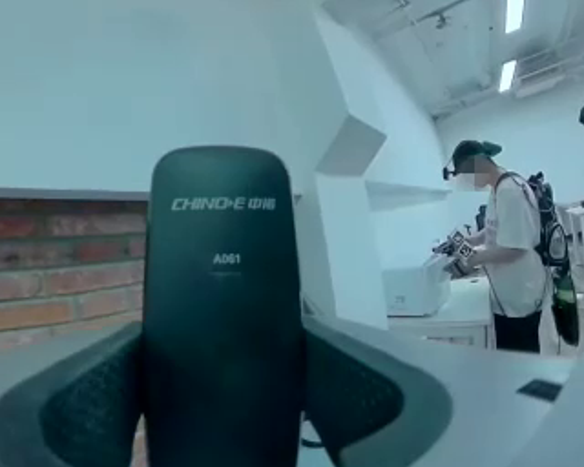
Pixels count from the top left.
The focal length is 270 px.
> How far into the scene is the telephone handset at (219,321), counting from the camera? (Unit: inches) A rough figure will do.
Roughly 4 in
> Which of the spot at (159,83) and the spot at (190,50) is the camera farther from?
The spot at (190,50)
> Depth estimate for the spot at (398,139), please. (Unit: inches) A rough figure will do.
Roughly 87 in
> Need depth of the spot at (137,232) from the camera. (Unit: inches) A rough figure will do.
Roughly 22 in
> The spot at (438,217) is how far from the camera? (Unit: inches) A rough figure will do.
Roughly 162 in
> Ranking the spot at (161,148) and the spot at (417,139) by distance from the camera, which comes out farther?
The spot at (417,139)
> How far apart are the spot at (159,83) and the telephone handset at (219,321) in real space, point to point? (Unit: inches) A rough figure will do.
Roughly 23 in
